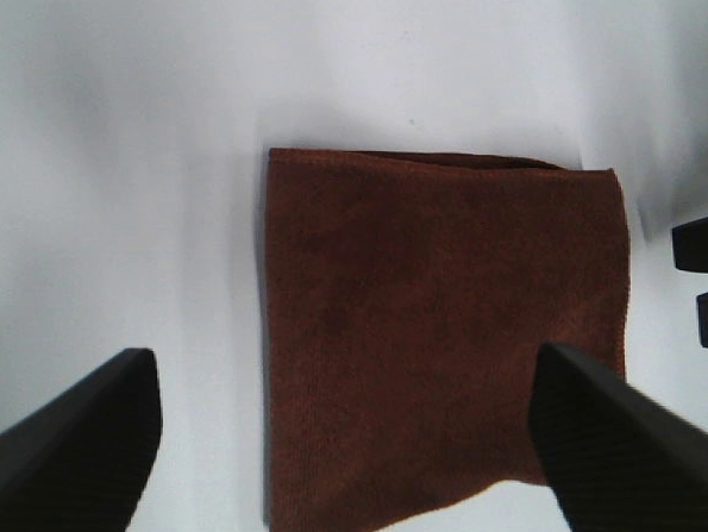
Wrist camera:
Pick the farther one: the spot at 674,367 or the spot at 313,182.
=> the spot at 674,367
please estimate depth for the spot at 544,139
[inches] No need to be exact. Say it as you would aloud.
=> eleven inches
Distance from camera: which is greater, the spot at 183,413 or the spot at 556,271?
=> the spot at 556,271
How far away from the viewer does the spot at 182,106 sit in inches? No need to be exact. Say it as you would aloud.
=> eight inches
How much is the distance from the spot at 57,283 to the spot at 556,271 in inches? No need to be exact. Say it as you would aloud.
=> eight inches
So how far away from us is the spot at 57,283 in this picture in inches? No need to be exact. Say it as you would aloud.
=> eight inches
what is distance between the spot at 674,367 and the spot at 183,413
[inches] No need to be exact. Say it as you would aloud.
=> ten inches
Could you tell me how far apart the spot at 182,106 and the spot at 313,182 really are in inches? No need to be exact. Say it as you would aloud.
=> two inches
